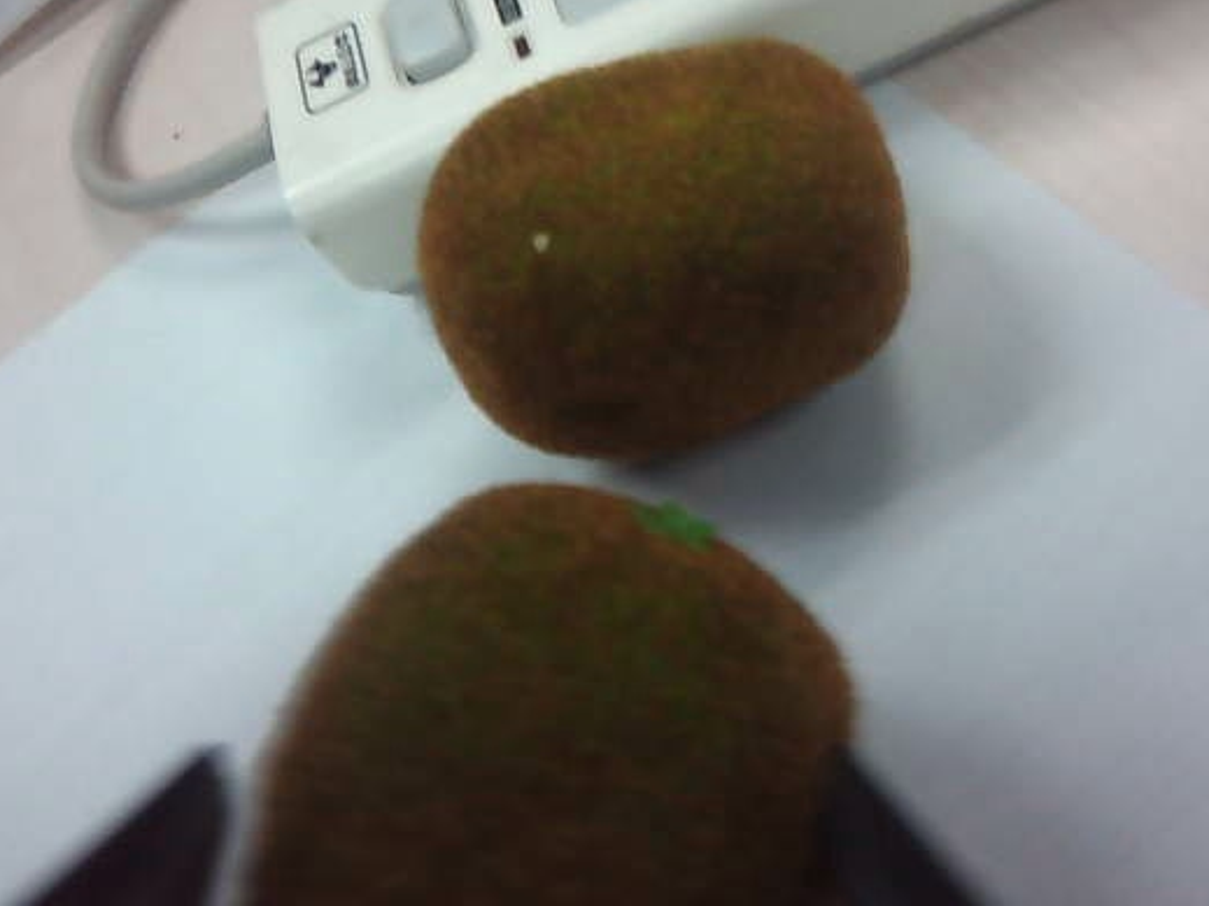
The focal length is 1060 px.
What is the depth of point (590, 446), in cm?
15.2
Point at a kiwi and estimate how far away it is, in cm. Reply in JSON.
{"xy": [569, 706], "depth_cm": 8.8}
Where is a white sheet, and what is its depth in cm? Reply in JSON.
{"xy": [1070, 520], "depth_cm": 14.9}
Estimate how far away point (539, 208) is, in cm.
13.7
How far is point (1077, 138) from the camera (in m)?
0.18
